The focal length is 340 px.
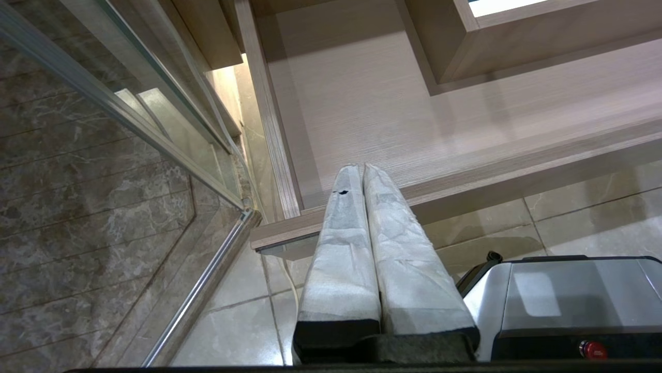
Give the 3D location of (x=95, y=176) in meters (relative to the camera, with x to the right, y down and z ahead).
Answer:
(-0.493, -0.034, 0.713)

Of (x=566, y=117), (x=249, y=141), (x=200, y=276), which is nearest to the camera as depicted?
(x=566, y=117)

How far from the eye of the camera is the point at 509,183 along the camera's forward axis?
0.291 metres

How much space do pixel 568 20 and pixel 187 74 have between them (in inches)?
20.50

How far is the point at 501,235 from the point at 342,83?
46.2cm

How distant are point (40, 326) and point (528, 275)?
2.747 feet

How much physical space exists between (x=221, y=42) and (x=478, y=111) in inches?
15.96

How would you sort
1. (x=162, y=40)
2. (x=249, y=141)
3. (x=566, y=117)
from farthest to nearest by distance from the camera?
1. (x=249, y=141)
2. (x=566, y=117)
3. (x=162, y=40)

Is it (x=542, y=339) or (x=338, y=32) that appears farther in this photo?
(x=338, y=32)

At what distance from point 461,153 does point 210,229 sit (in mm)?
486

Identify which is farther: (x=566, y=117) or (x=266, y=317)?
(x=266, y=317)

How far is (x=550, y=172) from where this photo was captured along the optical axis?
0.979 feet

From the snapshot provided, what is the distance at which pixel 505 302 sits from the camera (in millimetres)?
444

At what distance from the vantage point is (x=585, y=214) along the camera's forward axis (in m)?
0.708

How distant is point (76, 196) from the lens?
2.303ft

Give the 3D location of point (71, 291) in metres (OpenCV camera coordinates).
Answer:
(-0.496, 0.189, 0.649)

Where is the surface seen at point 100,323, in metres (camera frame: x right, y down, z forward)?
(-0.429, 0.243, 0.633)

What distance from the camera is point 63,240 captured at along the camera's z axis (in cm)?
67.6

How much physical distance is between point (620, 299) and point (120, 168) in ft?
2.923

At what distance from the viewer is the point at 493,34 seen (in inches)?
16.51

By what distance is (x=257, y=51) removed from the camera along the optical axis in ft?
1.270

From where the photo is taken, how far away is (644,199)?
716 millimetres

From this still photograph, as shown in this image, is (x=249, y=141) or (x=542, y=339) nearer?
(x=542, y=339)
